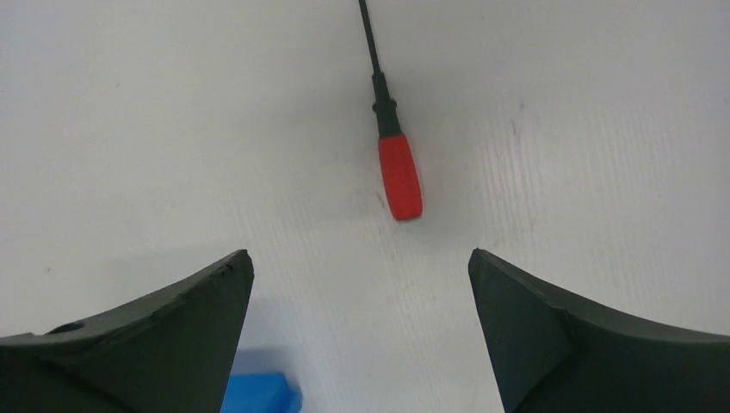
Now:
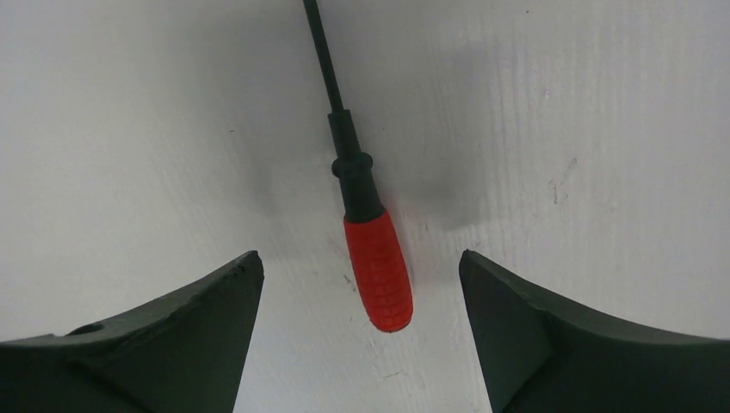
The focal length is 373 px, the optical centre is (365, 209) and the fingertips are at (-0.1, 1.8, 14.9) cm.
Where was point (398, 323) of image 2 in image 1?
[412, 212]
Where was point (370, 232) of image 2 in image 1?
[394, 144]
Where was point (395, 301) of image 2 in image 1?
[410, 196]
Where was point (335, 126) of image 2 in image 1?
[375, 83]
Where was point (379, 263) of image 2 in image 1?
[399, 165]
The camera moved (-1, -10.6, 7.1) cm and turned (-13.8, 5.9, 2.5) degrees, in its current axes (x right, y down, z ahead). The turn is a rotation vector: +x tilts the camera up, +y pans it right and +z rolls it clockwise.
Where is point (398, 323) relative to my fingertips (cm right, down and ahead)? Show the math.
In image 1: (412, 212)
Lens distortion: small
With the camera's turn undone = (412, 212) rotated by (13.8, -5.9, -2.5) degrees = (372, 120)
Shift in y = 120 - 323 = -203 px
Pixels from centre = 120 - 209 = -89 px
Depth = (focal length * move down - pixels from centre * move ahead) / shift = (373 * (-10.6) - (-89) * 7.1) / (-203) = (-3953.8 - (-631.9)) / (-203) = -3321.9 / (-203) = 16.4 cm
Right of the camera = (x - centre x) * depth / focal length = (398 - 365) * 16.4 / 373 = 1.5 cm
Down from the camera = (y - centre y) * depth / focal length = (323 - 209) * 16.4 / 373 = 5.0 cm
From the fingertips = (right, down, depth) - fingertips = (1.5, 5.0, 16.4) - (-0.1, 1.8, 14.9) = (1.6, 3.2, 1.5) cm
Between the fingers? no
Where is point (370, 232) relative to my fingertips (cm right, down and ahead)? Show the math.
In image 1: (394, 144)
Lens distortion: small
With the camera's turn undone = (394, 144) rotated by (13.8, -5.9, -2.5) degrees = (351, 45)
Shift in y = 45 - 232 = -187 px
Pixels from centre = 45 - 209 = -164 px
Depth = (focal length * move down - pixels from centre * move ahead) / shift = (373 * (-10.6) - (-164) * 7.1) / (-187) = (-3953.8 - (-1164.4)) / (-187) = -2789.4 / (-187) = 14.9 cm
Right of the camera = (x - centre x) * depth / focal length = (370 - 365) * 14.9 / 373 = 0.2 cm
Down from the camera = (y - centre y) * depth / focal length = (232 - 209) * 14.9 / 373 = 0.9 cm
From the fingertips = (right, down, depth) - fingertips = (0.2, 0.9, 14.9) - (-0.1, 1.8, 14.9) = (0.3, -0.9, 0.0) cm
Between the fingers? maybe
